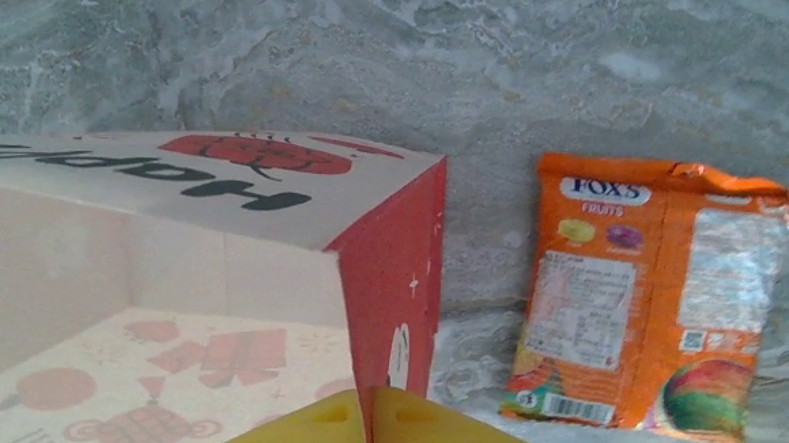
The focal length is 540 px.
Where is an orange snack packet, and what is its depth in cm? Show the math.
Position in the image: (660, 257)
Endpoints: (628, 427), (670, 162)
Apparent size = √((670 − 628)² + (427 − 162)²) = 268 px
True size ≈ 14.5 cm
Depth = focal length × true size ÷ apparent size = 540 × 14.5 ÷ 268 = 29.2 cm
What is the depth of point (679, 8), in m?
0.281
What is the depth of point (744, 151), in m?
0.286
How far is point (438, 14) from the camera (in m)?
0.303
